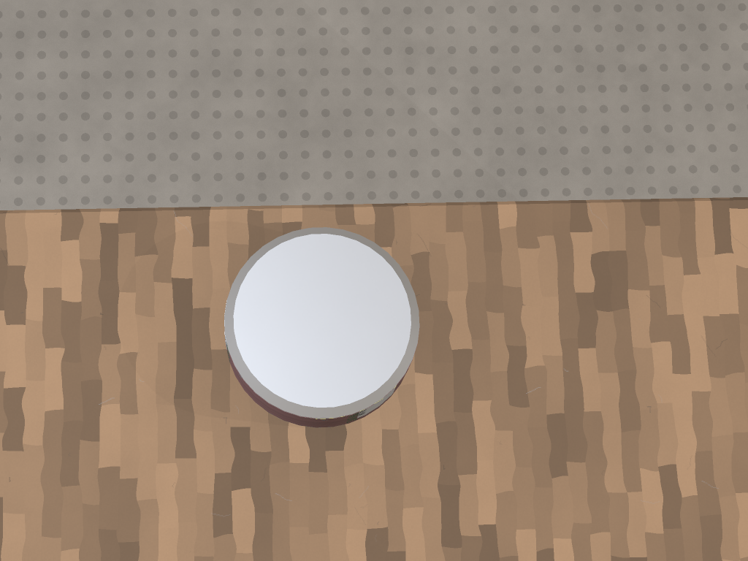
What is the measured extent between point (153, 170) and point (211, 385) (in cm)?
89.6

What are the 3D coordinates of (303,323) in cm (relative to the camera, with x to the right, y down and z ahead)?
(-3.0, 1.9, 76.3)

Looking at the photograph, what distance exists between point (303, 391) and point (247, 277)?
2.18 inches

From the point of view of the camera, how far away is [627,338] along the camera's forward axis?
80.6 centimetres

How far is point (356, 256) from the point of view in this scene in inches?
30.35

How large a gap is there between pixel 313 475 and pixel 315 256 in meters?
0.098

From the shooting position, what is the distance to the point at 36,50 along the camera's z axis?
1.683 metres

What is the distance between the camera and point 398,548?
2.552ft

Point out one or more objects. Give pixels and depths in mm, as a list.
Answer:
- can (321, 326): 763 mm

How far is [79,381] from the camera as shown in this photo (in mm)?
786

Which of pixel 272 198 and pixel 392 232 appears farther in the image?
pixel 272 198

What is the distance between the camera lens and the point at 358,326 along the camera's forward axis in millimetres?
764

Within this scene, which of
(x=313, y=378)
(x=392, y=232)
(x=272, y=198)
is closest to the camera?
(x=313, y=378)

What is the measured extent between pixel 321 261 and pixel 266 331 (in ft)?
0.128

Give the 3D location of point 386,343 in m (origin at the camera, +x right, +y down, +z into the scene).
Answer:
(0.006, 0.027, 0.763)

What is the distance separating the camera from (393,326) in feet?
2.509

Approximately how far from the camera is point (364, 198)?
1669mm

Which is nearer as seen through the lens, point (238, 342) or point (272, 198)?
point (238, 342)
